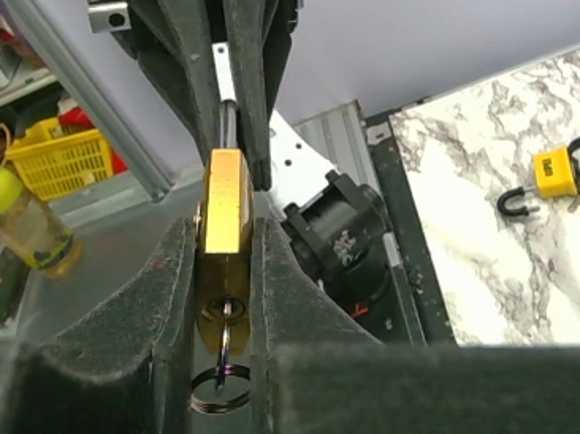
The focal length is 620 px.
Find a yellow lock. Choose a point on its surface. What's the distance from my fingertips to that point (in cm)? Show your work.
Where the fingertips would meet: at (232, 233), depth ≈ 14.9 cm
Yellow lock: at (555, 171), depth ≈ 60.1 cm
Ahead = object depth - fingertip depth = 60.1 - 14.9 = 45.2 cm
Right of the fingertips ≈ 29.5 cm
Down from the fingertips ≈ 0.1 cm
Straight-line distance = sqrt(ahead^2 + right^2 + down^2) = sqrt(45.2^2 + 29.5^2 + 0.1^2) = 54.0 cm
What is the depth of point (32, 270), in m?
0.886
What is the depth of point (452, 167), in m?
0.696
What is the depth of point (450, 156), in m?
0.709
